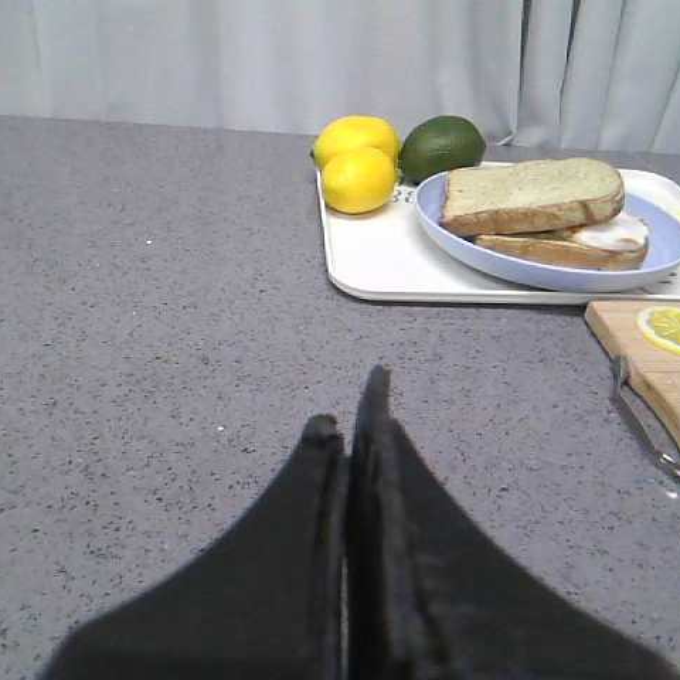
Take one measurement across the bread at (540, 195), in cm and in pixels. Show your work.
Real size ≈ 13.7 cm
Endpoints: (445, 203), (623, 189)
Size in pixels = sqrt((623 - 445)^2 + (203 - 189)^2) = 179 px
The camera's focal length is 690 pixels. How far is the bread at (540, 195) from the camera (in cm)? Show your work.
Depth = focal length * real size / size in pixels = 690 * 13.7 / 179 = 52.8 cm
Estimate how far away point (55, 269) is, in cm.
50.3
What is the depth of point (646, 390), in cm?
43.3
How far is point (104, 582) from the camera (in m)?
0.30
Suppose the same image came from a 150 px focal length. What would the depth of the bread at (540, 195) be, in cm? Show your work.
Depth = focal length * real size / size in pixels = 150 * 13.7 / 179 = 11.5 cm
